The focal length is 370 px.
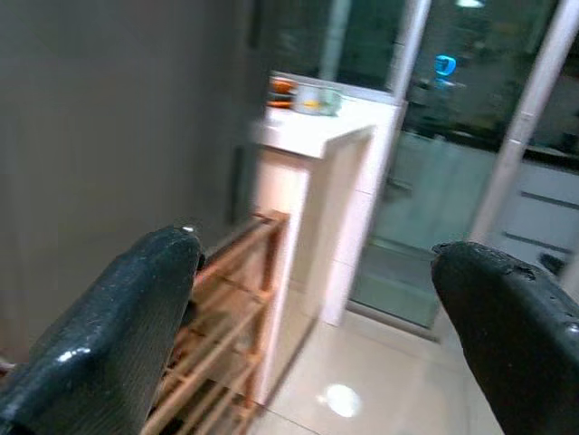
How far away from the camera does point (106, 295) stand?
0.205 feet

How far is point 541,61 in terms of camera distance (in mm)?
1023

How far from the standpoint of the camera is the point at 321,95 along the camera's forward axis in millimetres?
1015

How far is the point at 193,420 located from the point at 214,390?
3.01 inches

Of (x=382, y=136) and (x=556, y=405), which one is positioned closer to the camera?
(x=556, y=405)

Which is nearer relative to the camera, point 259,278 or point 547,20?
point 259,278

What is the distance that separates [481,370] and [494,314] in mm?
15

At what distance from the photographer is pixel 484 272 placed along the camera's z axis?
80 millimetres

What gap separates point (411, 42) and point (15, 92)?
1062 mm

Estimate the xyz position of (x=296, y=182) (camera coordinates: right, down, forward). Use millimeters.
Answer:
(12, -62, 720)

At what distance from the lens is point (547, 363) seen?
62 mm

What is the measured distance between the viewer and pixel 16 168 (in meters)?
0.255

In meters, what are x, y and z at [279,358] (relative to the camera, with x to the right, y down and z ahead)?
(-0.029, 0.375, 0.956)

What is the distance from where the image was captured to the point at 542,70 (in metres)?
1.025

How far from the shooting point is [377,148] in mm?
1134

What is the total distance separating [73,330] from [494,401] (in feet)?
0.272

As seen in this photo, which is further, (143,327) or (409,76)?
(409,76)
